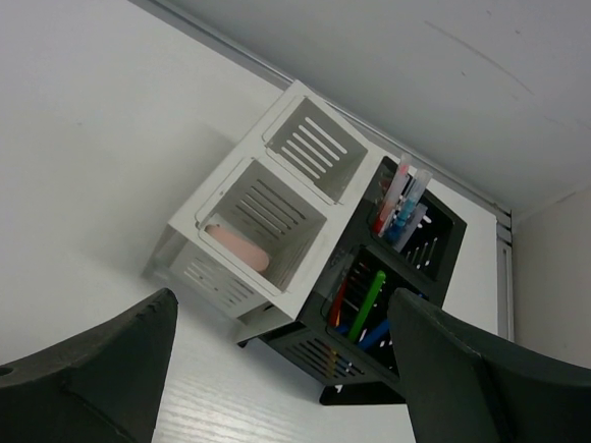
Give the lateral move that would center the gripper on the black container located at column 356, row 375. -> It comes to 5.8 cm right.
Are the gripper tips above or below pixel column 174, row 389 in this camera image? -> In the camera image, the gripper tips are above pixel column 174, row 389.
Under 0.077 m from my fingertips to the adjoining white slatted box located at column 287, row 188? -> Nope.
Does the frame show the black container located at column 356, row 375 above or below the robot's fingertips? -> The black container located at column 356, row 375 appears below the robot's fingertips in the frame.
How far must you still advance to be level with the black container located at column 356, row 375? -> That'd be 4.9 cm.
